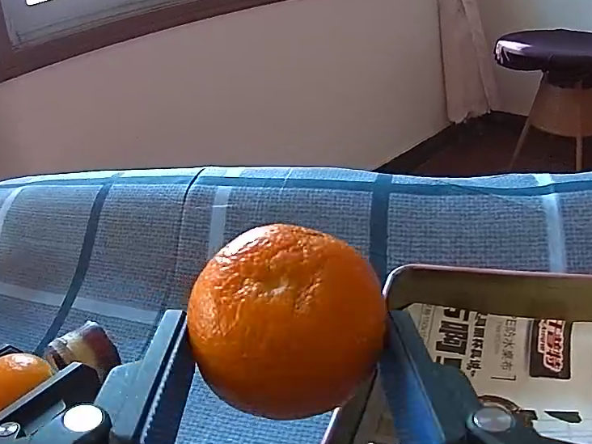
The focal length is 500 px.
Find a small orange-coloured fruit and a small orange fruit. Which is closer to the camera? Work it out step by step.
Small orange-coloured fruit: at (10, 377), depth ≈ 14.6 cm
Small orange fruit: at (288, 307), depth ≈ 9.9 cm
Depths: 9.9 < 14.6
Answer: small orange fruit
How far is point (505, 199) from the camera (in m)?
0.276
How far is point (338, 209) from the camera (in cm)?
30.3
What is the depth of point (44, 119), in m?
1.114
